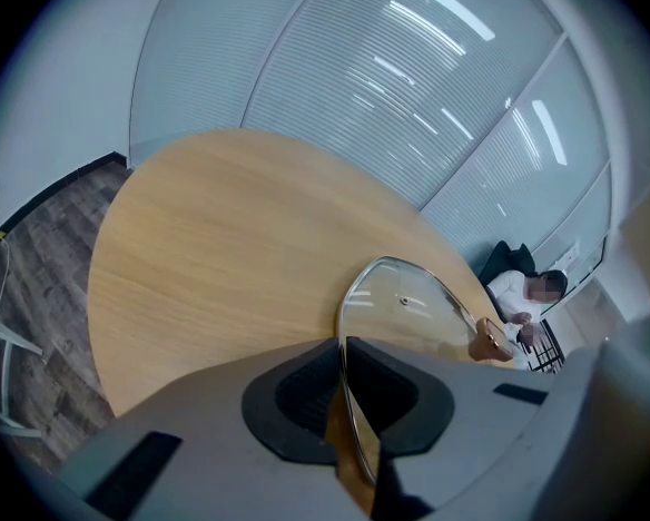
[request] Estimate the camera's range to point <198, 183>. Report lengths in m. Roughly is fine.
[reply] 0.16 m.
[request] Nearer to camera: point <228, 303>, or point <396, 199>?
[reply] Point <228, 303>.
[request] What depth would a depth sensor at the camera report for point <268, 333>? Report lengths in m. Roughly is fine.
[reply] 0.10 m.
[request] What depth would a depth sensor at the camera report for point <427, 334>? Report lengths in m. Roughly is fine.
[reply] 0.17 m.
[request] More than 0.78 m between the camera and point <287, 138>?
[reply] Nope.
[request] What depth would a depth sensor at the camera report for point <193, 355>? Report lengths in m. Roughly is fine.
[reply] 0.07 m.
